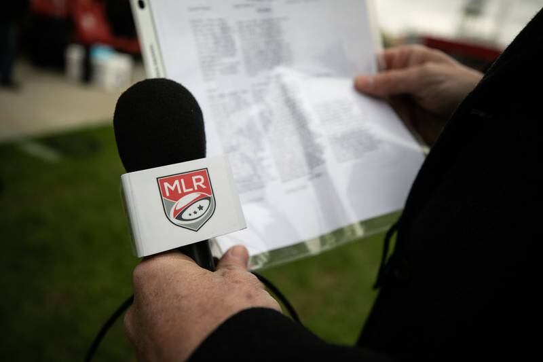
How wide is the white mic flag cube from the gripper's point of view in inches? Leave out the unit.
3.0
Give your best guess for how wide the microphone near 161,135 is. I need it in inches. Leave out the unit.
2.5
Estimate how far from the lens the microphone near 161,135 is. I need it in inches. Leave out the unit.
13.3
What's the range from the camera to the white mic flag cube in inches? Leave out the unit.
12.8
